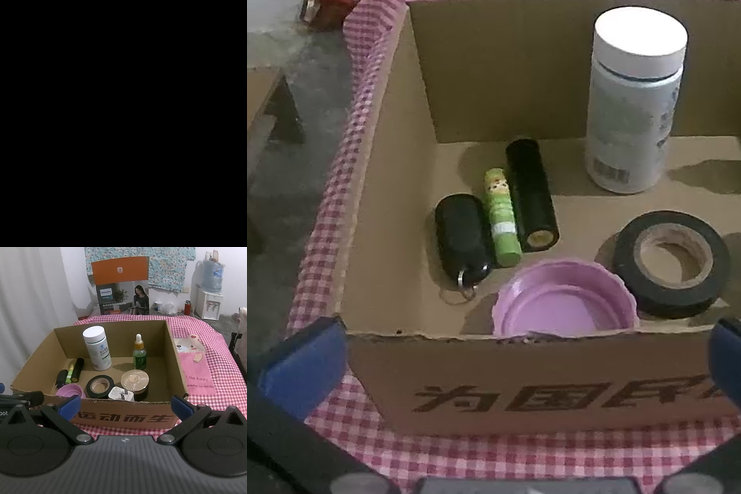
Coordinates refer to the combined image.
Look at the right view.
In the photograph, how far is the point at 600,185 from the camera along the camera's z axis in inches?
14.00

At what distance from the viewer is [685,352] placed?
19.0 cm

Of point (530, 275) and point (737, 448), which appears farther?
point (530, 275)

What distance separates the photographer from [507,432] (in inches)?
10.42

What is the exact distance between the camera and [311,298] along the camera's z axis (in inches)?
13.02

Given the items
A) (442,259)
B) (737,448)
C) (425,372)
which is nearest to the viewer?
(737,448)

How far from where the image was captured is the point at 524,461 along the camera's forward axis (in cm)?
26.5

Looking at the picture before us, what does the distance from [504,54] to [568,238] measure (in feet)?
0.385

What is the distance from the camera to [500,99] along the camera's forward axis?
0.362m

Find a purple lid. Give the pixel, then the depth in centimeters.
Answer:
[563,304], 30.3 centimeters

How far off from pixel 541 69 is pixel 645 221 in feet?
0.369

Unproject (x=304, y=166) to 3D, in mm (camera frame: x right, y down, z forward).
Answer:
(-409, -169, 1196)

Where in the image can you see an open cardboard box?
(403, 137)

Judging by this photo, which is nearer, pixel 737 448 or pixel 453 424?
pixel 737 448

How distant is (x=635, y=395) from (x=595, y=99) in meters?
0.165

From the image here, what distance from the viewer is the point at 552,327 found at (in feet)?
0.975

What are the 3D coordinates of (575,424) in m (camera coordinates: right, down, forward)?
(0.037, 0.083, 0.260)

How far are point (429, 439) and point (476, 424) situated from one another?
3.6 cm

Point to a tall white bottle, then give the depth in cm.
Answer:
[635,103], 29.6 cm

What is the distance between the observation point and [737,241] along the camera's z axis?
330 millimetres
